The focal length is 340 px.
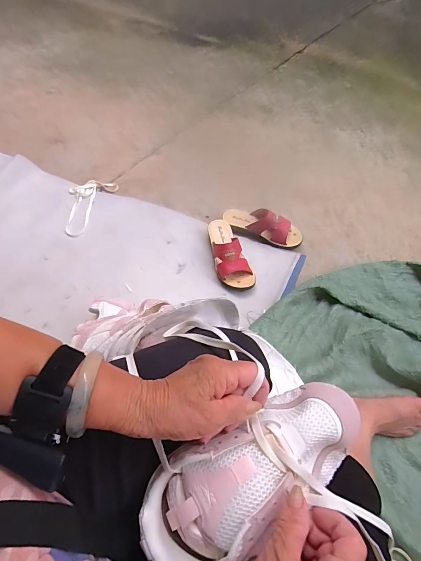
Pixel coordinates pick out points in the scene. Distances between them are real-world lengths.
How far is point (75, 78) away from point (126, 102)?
0.30 metres

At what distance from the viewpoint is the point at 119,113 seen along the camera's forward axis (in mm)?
1364

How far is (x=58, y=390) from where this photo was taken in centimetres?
24.8

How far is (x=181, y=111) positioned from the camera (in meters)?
1.40

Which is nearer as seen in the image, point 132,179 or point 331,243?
point 331,243

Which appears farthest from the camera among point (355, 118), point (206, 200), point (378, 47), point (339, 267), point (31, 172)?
point (378, 47)

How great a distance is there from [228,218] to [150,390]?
2.477 feet

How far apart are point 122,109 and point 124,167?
390mm

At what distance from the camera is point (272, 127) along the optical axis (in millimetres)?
1236

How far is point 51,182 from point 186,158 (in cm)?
46.1

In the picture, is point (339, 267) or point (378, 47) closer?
point (339, 267)

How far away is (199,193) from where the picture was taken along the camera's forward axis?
1064 millimetres

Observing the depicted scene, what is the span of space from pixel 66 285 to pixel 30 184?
0.48m

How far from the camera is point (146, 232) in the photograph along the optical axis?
0.97 m

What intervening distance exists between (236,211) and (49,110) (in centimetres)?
96.4

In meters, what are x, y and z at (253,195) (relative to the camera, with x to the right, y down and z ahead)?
(0.136, -0.265, 1.054)

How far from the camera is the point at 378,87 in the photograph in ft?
4.63

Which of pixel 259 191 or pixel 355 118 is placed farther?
pixel 355 118

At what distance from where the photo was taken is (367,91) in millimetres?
1406

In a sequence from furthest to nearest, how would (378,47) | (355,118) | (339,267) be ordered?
(378,47), (355,118), (339,267)

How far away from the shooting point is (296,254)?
91.7 cm

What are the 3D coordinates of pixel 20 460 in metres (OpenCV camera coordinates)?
(-0.145, 0.138, 0.257)

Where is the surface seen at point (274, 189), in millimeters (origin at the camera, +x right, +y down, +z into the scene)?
(202, -286, 1060)
